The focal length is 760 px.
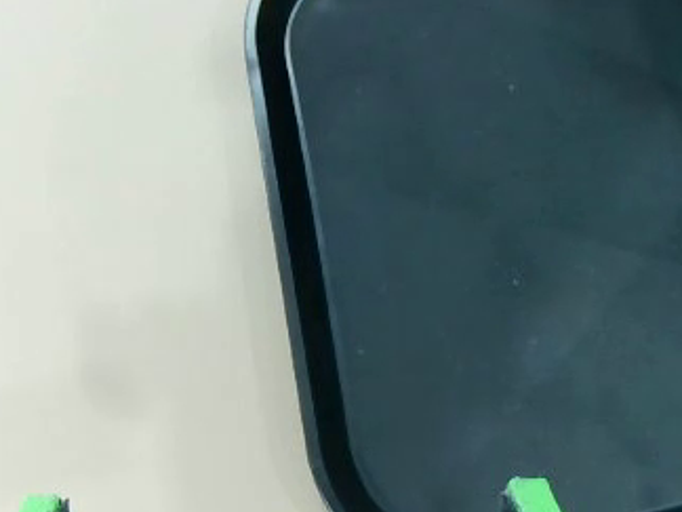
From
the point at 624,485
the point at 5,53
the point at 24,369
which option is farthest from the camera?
the point at 5,53

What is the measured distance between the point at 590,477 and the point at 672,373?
4.9 centimetres

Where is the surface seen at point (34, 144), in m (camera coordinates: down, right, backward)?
(-0.048, -0.127, -0.299)

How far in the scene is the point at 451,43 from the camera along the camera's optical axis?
29.6cm

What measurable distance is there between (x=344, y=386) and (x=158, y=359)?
0.230ft

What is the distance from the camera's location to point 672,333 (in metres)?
0.27

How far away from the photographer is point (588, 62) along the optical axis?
292 mm

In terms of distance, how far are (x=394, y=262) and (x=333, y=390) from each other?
0.169ft

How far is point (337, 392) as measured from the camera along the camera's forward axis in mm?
266

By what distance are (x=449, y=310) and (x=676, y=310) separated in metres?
0.09

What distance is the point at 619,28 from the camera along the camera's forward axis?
295 millimetres

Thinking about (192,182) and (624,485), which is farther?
(192,182)

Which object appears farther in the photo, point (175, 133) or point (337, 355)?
point (175, 133)

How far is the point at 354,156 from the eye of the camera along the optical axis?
286 mm

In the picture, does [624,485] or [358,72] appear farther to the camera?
[358,72]

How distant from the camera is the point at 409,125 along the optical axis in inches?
11.37

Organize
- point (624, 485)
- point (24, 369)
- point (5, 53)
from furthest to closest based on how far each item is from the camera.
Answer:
point (5, 53)
point (24, 369)
point (624, 485)

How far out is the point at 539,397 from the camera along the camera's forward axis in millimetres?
263

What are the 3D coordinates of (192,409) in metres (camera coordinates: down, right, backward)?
(0.056, -0.054, -0.272)

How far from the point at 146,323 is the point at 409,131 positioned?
12.3 cm

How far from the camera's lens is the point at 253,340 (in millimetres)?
277

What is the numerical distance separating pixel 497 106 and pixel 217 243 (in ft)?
0.39

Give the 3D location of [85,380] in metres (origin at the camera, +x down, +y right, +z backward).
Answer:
(0.047, -0.097, -0.276)
